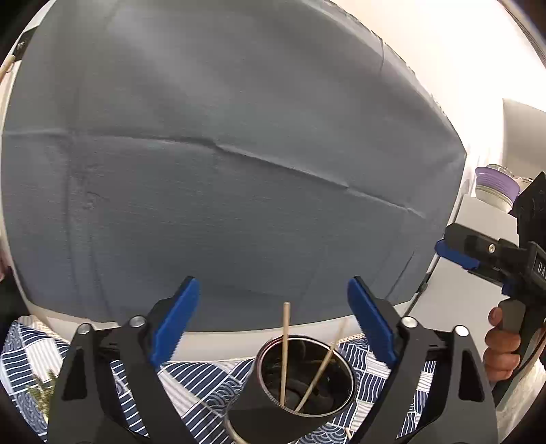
- Am I right that pixel (293, 187) is closer to the camera than pixel (250, 319), or not? (yes/no)
- yes
- From where this photo was taken, how far away is pixel (211, 329), in centimetres? Answer in a sentence.
- The estimated depth of pixel (211, 329) from the camera is 33.4 centimeters.
- So how far away from us is pixel (160, 317) in this picture, in centimetres? Answer in a sentence.
- Along the camera's viewing axis, pixel (160, 317) is 7.1 centimeters out.
- What's the straight distance from pixel (235, 221) over to pixel (160, 317), in centimetres? Answer in a sentence.
- Pixel (235, 221) and pixel (160, 317) are 20.2 centimeters apart.
- the depth at pixel (377, 147), in centimetres? Answer in a sentence.
- The picture puts pixel (377, 147) at a depth of 31.1 centimeters.
- Find the distance between pixel (235, 221) and the camera. Answer in centimetres. Answer in a sentence.
- The camera sees pixel (235, 221) at a depth of 26.9 centimeters.
- distance from camera to pixel (336, 223), in centimetres? Answer in a sentence.
- Pixel (336, 223) appears at a camera distance of 33.5 centimeters.
